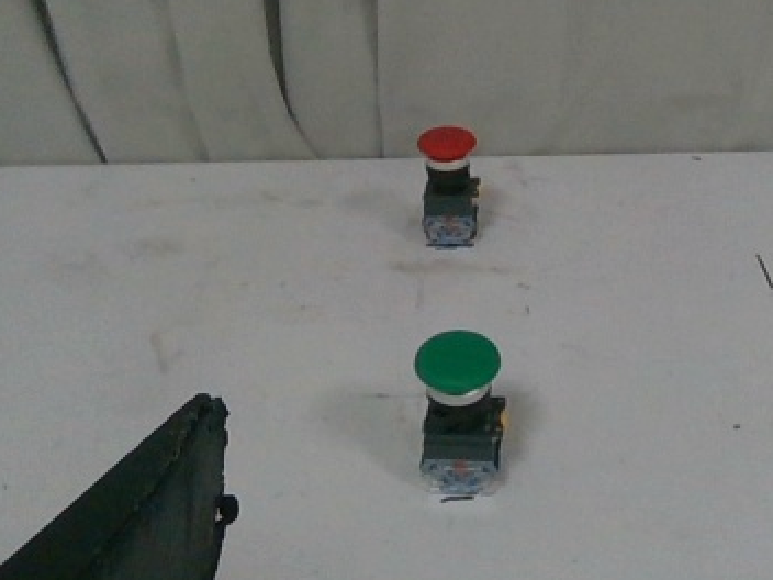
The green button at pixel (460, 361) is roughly 3.7 cm across.
